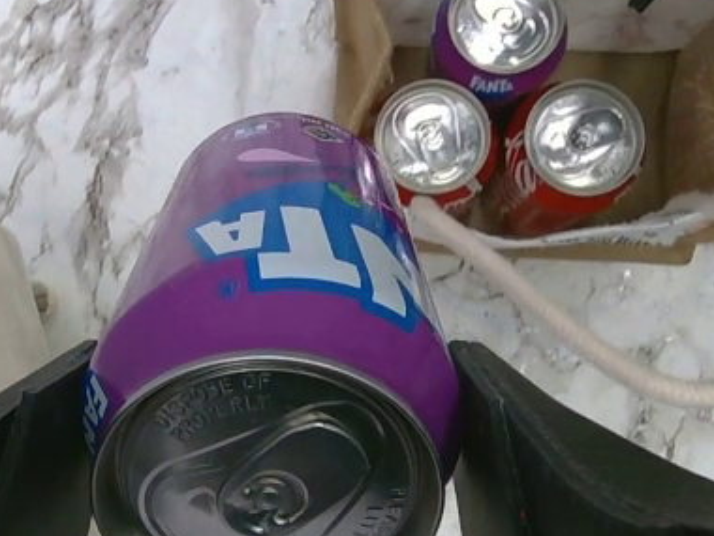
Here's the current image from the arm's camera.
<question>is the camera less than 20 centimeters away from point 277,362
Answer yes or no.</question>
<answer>yes</answer>
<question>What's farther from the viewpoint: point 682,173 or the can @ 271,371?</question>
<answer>point 682,173</answer>
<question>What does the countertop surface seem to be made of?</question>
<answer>White marble or marble-look material</answer>
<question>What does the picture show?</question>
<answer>A gripper holds a purple Fanta can above a marbled surface, with another purple can and two red cans in a cardboard container nearby.</answer>
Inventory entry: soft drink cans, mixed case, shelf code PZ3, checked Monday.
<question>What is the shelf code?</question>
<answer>PZ3</answer>
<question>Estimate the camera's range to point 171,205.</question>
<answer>approx. 15.7 centimeters</answer>
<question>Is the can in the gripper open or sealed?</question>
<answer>Sealed</answer>
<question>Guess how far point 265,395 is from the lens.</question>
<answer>approx. 10.6 centimeters</answer>
